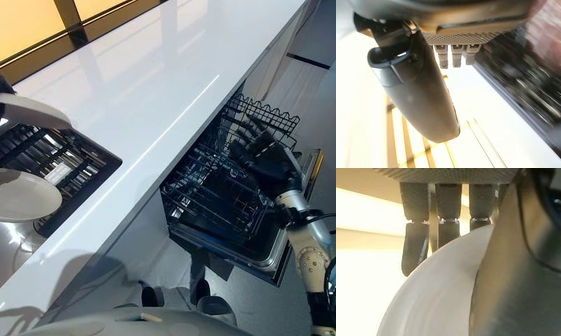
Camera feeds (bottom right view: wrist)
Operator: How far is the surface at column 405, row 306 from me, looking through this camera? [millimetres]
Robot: 116 millimetres.
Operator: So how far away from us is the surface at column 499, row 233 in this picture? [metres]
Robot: 0.069 metres.
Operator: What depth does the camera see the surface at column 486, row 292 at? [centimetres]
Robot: 8.0 centimetres.
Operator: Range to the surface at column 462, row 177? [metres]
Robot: 0.077 metres.
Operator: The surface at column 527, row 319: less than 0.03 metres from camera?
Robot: Nope.
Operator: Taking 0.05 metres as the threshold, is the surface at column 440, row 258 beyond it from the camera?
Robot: Yep.
